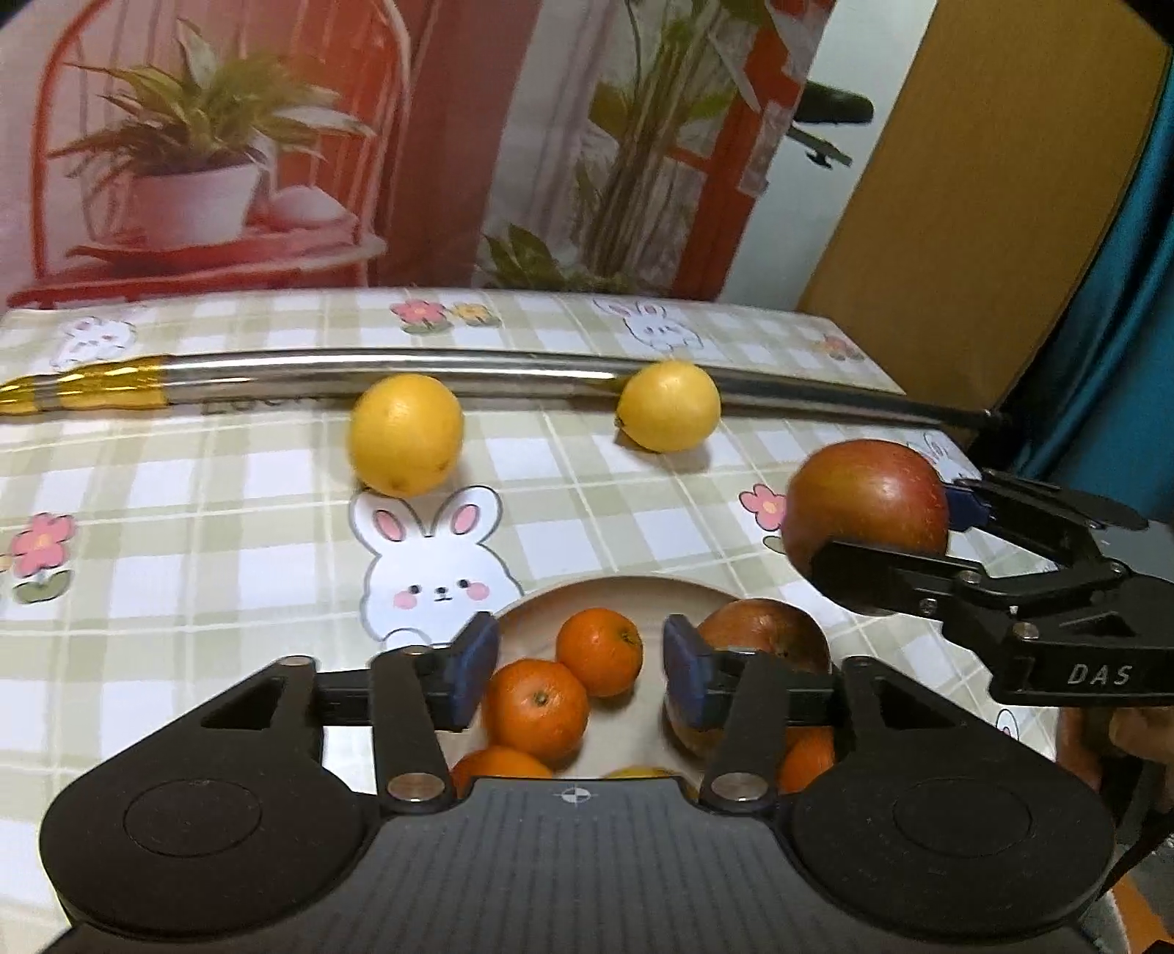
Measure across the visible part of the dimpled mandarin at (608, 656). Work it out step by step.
Physical size ~ 3.4 cm
Endpoints: (572, 615), (633, 686)
Size in the image = sqrt((633 - 572)**2 + (686 - 615)**2) = 94 px
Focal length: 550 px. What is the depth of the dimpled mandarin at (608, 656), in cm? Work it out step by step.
Depth = focal length * physical size / size in the image = 550 * 3.4 / 94 = 19.9 cm
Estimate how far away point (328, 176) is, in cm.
43.4
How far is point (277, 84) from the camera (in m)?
0.336
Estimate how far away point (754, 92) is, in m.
0.525
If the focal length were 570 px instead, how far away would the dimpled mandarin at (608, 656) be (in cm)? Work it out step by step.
Depth = focal length * physical size / size in the image = 570 * 3.4 / 94 = 20.6 cm
